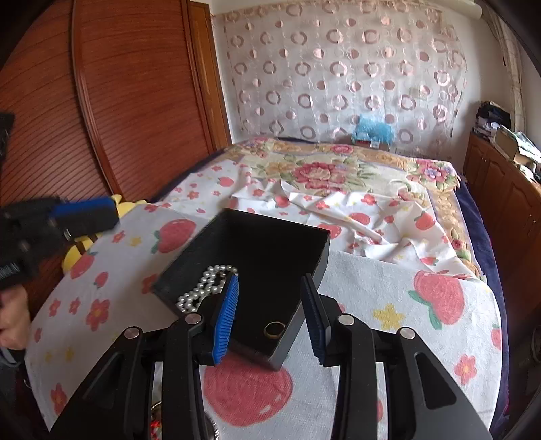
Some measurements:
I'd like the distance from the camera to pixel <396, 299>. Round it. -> 7 inches.
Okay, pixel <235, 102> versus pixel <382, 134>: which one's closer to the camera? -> Pixel <382, 134>.
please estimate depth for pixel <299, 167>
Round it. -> 41 inches.
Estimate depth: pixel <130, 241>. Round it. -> 12 inches.
